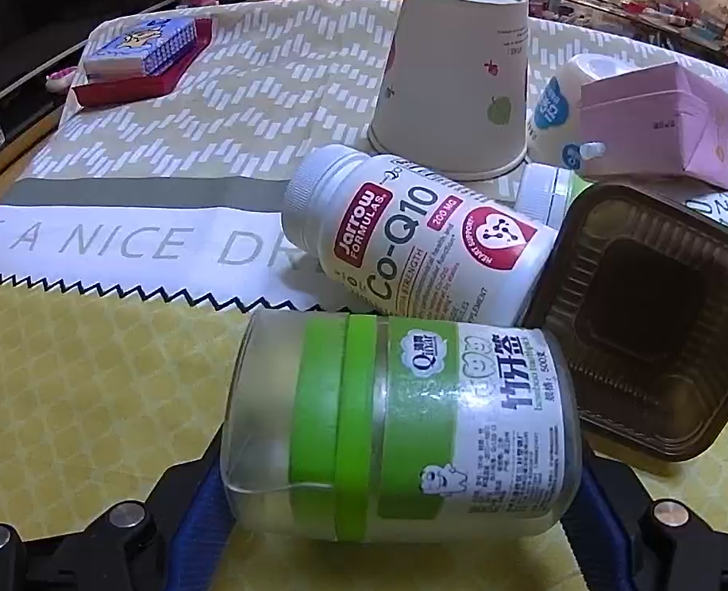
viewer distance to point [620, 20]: 192 cm
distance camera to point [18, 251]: 18 cm
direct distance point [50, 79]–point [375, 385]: 148 cm
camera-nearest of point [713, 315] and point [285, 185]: Point [713, 315]
